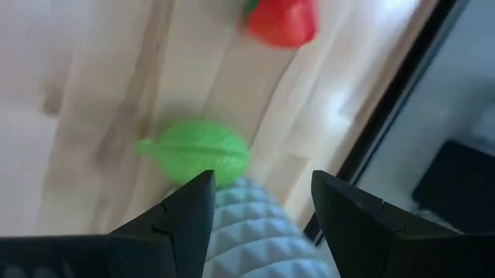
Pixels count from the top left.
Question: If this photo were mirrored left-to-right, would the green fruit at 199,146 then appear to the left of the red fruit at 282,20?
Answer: no

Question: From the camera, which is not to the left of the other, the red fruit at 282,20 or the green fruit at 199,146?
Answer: the red fruit

